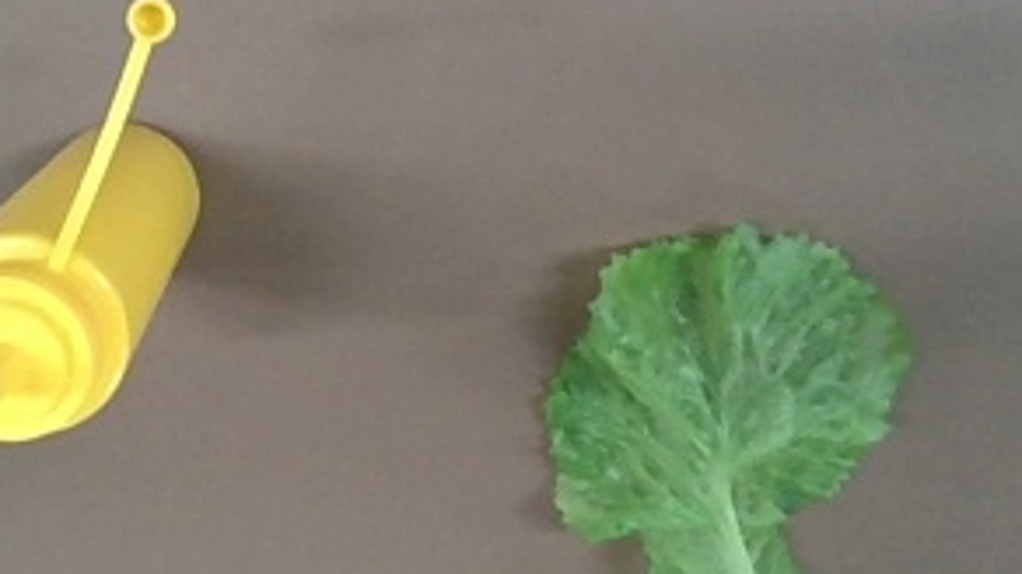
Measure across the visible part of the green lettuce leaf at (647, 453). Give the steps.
Physical size ≈ 9.9 cm
Opposite edges: (547, 430), (830, 496)
Apparent size = √((830 − 547)² + (496 − 430)²) = 291 px
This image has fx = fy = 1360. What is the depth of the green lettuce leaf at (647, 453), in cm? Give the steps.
Depth = focal length × physical size / apparent size = 1360 × 9.9 / 291 = 46.3 cm
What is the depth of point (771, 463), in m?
0.448
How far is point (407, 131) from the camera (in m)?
0.432
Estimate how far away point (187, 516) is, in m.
0.461
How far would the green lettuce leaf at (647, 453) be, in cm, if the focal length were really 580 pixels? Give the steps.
Depth = focal length × physical size / apparent size = 580 × 9.9 / 291 = 19.7 cm
